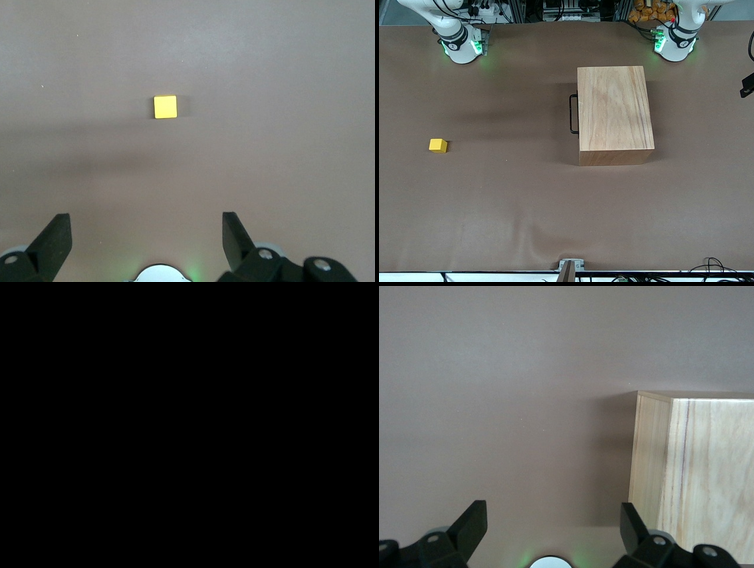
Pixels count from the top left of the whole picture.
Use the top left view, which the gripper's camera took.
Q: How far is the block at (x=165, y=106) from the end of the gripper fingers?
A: about 17.3 in
